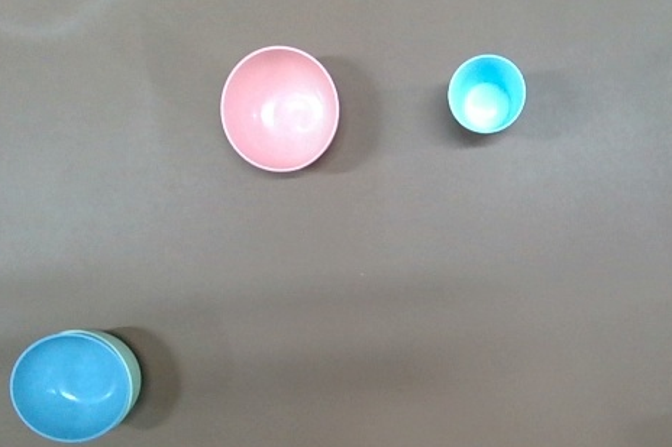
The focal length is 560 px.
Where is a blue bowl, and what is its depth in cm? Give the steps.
Location: (76, 381)
Endpoints: (10, 386), (139, 386)
Apparent span = 139 - 10 = 129 px
Real span ≈ 14.7 cm
Distance = focal length × real span / apparent span = 560 × 14.7 / 129 = 63.8 cm
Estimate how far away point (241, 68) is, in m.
0.630
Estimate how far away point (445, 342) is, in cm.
68.2
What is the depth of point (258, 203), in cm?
68.7
